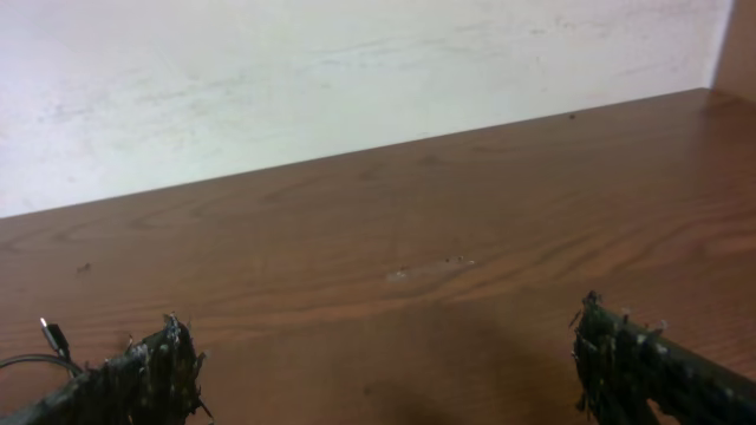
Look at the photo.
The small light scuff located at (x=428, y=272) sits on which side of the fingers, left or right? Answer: right
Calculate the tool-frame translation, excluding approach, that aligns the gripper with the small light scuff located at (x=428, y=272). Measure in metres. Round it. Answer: right by 0.05 m, then down by 0.13 m
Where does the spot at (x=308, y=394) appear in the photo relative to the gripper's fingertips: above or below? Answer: below
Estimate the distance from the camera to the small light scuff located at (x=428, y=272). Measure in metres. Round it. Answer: 0.36 m
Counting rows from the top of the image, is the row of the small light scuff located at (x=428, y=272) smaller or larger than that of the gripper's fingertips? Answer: smaller
